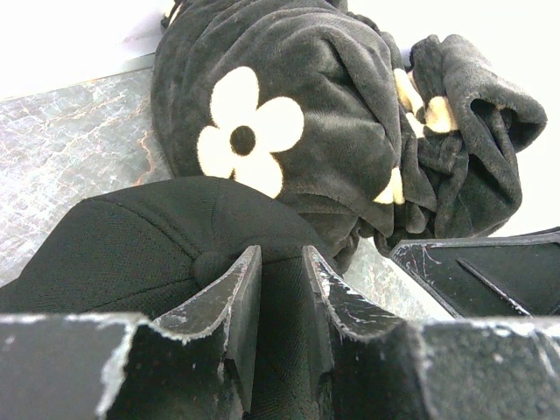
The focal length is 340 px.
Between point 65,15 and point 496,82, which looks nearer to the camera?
point 496,82

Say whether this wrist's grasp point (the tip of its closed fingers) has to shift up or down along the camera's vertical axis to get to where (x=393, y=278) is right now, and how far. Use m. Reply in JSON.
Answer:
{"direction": "down", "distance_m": 0.090}

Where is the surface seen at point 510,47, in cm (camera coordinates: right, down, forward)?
(24.6, -17.7, 36.9)

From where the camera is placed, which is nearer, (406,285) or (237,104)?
(237,104)

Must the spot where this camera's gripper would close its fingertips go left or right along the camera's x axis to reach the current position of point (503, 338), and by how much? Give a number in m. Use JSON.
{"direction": "right", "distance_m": 0.023}

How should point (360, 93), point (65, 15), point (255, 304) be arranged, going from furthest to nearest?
point (65, 15) → point (360, 93) → point (255, 304)

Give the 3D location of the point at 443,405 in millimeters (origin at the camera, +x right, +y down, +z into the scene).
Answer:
(13, 17, 29)

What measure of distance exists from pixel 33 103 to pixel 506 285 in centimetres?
47.3

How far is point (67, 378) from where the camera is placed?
0.098ft

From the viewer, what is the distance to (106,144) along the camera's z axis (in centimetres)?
40.1

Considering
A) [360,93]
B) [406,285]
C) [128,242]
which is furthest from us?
[406,285]

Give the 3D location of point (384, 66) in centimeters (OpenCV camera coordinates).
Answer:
(8.8, -12.7, 30.2)

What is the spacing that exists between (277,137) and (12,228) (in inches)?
10.35

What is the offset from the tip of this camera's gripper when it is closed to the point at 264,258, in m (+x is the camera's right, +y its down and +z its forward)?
(-0.007, 0.003, 0.006)

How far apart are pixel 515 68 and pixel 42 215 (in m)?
0.523

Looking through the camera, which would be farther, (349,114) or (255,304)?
(349,114)

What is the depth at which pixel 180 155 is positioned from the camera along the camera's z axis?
1.084 ft

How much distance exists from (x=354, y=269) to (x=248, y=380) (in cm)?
42.7

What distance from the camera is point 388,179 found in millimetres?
321

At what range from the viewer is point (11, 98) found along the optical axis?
37.2 centimetres

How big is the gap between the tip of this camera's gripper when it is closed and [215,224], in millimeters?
35

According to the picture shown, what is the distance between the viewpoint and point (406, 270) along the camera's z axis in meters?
0.189

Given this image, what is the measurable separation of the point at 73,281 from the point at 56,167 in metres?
0.284

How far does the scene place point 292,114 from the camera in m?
0.277

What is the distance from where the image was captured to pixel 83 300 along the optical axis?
0.133 meters

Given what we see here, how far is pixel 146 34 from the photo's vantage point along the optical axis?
47.9 cm

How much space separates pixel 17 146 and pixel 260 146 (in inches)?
10.54
